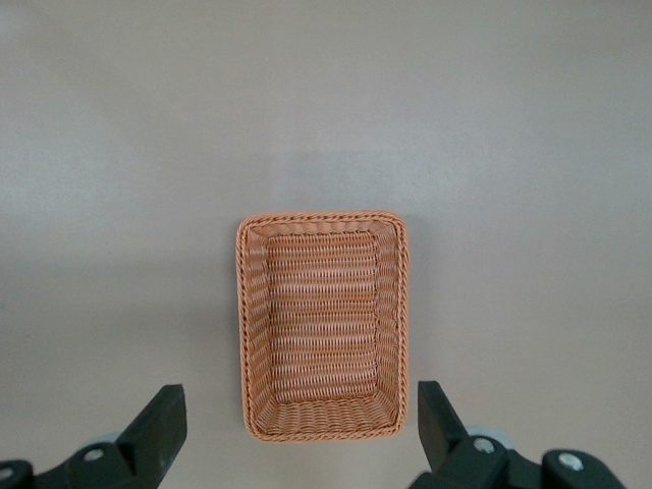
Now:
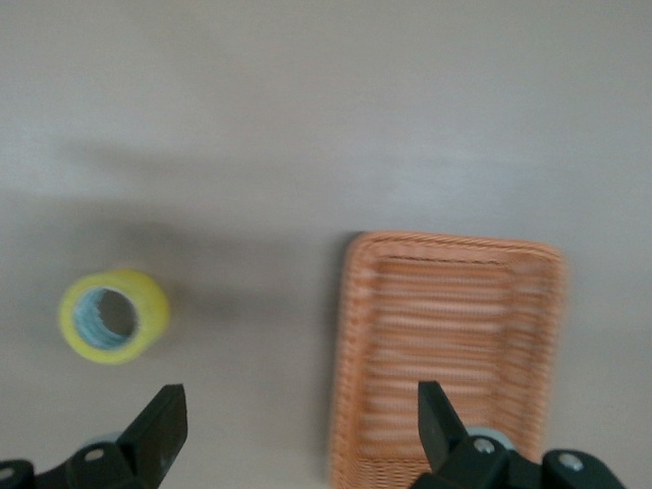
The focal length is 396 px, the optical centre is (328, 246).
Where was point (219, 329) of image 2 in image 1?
[148, 309]
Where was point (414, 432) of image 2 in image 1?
[314, 376]
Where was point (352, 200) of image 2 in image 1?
[242, 193]
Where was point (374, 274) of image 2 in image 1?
[263, 251]
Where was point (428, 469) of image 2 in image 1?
[328, 405]
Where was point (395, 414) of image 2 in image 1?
[298, 363]
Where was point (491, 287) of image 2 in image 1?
[361, 252]
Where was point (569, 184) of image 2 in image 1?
[415, 163]
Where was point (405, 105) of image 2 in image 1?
[275, 113]
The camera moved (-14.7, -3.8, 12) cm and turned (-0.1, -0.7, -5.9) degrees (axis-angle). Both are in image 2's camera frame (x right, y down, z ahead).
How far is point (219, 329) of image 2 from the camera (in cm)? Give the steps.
Match in image 1: (148, 309)
Lens distortion: small
Corrected for the turn = (148, 309) rotated by (0.1, 0.7, 5.9) degrees = (148, 289)
Parallax in x = 148 - 219 = -71 px
Pixels from centre = 148 - 328 = -180 px
Depth = (focal length * move right - pixels from centre * move ahead) / parallax = (396 * (-14.7) - (-180) * 12) / (-71) = (-5821.2 - (-2160)) / (-71) = -3661.2 / (-71) = 51.6 cm
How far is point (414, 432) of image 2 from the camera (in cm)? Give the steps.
Match in image 1: (314, 376)
Lens distortion: small
Corrected for the turn = (314, 376) rotated by (0.1, 0.7, 5.9) degrees = (306, 373)
Parallax in x = 306 - 414 = -108 px
Pixels from centre = 306 - 328 = -22 px
Depth = (focal length * move right - pixels from centre * move ahead) / parallax = (396 * (-14.7) - (-22) * 12) / (-108) = (-5821.2 - (-264)) / (-108) = -5557.2 / (-108) = 51.5 cm
